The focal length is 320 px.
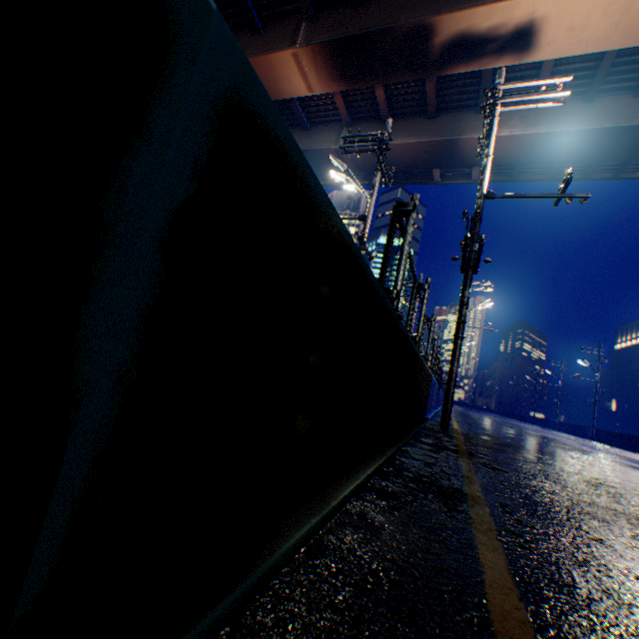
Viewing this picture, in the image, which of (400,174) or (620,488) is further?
(400,174)

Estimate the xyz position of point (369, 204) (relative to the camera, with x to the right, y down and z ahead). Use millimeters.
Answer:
(1709, -3908, 10828)

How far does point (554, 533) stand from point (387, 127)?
40.5 ft

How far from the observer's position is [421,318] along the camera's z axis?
5434 mm

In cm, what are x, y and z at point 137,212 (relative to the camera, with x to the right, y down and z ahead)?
(-33, -19, 57)

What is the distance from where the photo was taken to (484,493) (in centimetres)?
266

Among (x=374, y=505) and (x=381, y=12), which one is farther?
(x=381, y=12)

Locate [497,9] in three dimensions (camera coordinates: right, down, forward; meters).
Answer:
(5.46, -9.49, 9.78)

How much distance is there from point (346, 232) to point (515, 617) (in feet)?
5.29

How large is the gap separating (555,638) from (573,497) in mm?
3015

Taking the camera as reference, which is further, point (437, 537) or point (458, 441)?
point (458, 441)

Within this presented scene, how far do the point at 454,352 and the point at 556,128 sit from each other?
495 inches

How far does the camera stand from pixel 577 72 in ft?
41.0

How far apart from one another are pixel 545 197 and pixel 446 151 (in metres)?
9.72

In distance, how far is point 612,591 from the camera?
147 centimetres

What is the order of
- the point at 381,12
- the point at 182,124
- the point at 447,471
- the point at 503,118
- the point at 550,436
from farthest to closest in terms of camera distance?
the point at 550,436 > the point at 503,118 > the point at 381,12 > the point at 447,471 > the point at 182,124

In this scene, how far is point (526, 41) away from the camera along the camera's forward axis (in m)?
10.4

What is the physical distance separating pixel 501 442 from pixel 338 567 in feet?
26.1

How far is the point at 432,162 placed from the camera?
16.8m

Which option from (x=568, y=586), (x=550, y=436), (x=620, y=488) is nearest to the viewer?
(x=568, y=586)

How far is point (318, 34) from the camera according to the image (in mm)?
12195

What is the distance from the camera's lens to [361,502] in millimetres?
1844

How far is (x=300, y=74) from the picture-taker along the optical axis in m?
13.5
